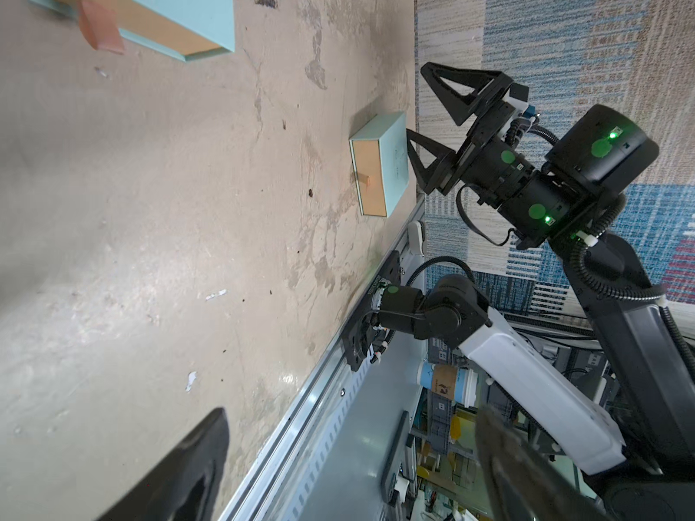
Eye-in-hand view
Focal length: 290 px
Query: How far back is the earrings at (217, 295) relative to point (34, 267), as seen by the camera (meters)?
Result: 0.08 metres
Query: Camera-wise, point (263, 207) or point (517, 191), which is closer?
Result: Point (263, 207)
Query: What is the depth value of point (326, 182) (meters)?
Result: 0.28 metres
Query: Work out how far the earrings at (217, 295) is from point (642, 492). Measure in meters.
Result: 0.44 metres
